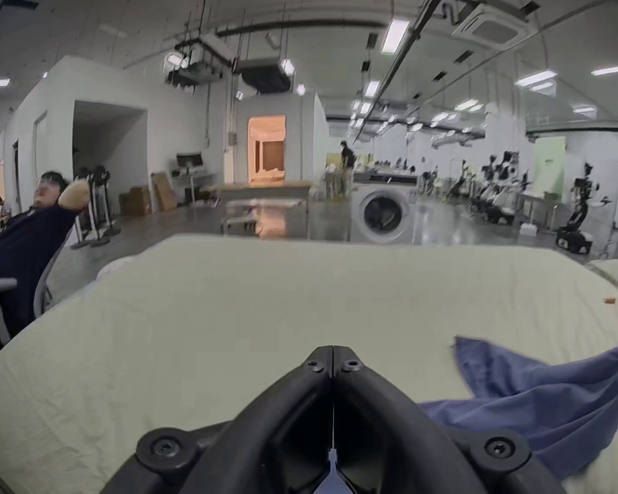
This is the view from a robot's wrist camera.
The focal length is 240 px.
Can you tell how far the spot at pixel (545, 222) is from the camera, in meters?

3.71

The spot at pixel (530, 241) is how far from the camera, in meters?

2.80

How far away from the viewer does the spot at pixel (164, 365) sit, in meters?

0.33

